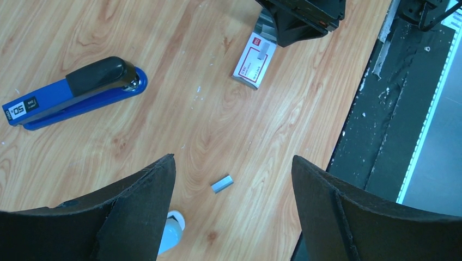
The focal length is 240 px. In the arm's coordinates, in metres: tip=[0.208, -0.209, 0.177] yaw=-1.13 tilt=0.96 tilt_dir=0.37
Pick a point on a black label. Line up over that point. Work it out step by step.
Black label: at (31, 103)
Going straight down, the gripper lands at: (220, 154)
Offset right in the image ≈ -0.206 m
Offset up in the image ≈ 0.053 m
Image right, in the arm's axes = (cos(yaw), sin(yaw)) = (cos(-1.13), sin(-1.13)) = (0.427, -0.904)
Image up, in the arm's axes = (-sin(yaw), cos(yaw)) = (0.904, 0.427)
Move = offset right * image right + offset up * image up = -0.206 * (0.427, -0.904) + 0.053 * (0.904, 0.427) = (-0.040, 0.209) m
Target = tip + move = (0.208, -0.209) + (-0.040, 0.209) = (0.168, 0.000) m
Distance to move = sqrt((-0.040)^2 + 0.209^2) = 0.213 m
Lined up to begin with (within 0.02 m)? 0.213 >= 0.02, so no
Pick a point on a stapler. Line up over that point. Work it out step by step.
Stapler: at (109, 81)
Going straight down, the gripper lands at: (220, 154)
Offset right in the image ≈ -0.120 m
Offset up in the image ≈ 0.076 m
Image right, in the arm's axes = (cos(yaw), sin(yaw)) = (cos(-1.13), sin(-1.13)) = (0.427, -0.904)
Image up, in the arm's axes = (-sin(yaw), cos(yaw)) = (0.904, 0.427)
Move = offset right * image right + offset up * image up = -0.120 * (0.427, -0.904) + 0.076 * (0.904, 0.427) = (0.017, 0.141) m
Target = tip + move = (0.208, -0.209) + (0.017, 0.141) = (0.225, -0.068) m
Distance to move = sqrt(0.017^2 + 0.141^2) = 0.142 m
Lined up to begin with (within 0.02 m)? 0.142 >= 0.02, so no
